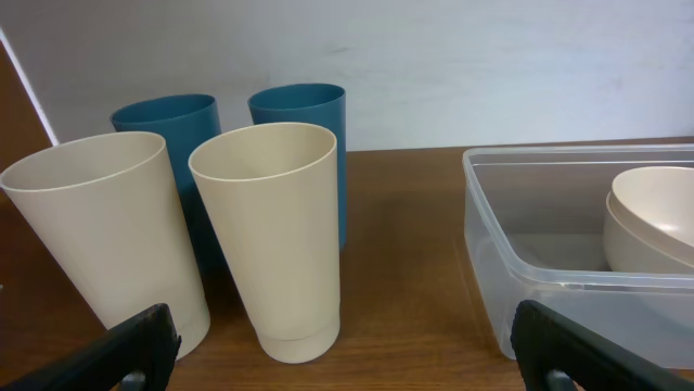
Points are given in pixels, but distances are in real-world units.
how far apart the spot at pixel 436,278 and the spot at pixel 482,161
4.9 inches.

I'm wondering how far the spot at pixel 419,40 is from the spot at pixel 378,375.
18.7 inches.

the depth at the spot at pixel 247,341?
11.6 inches.

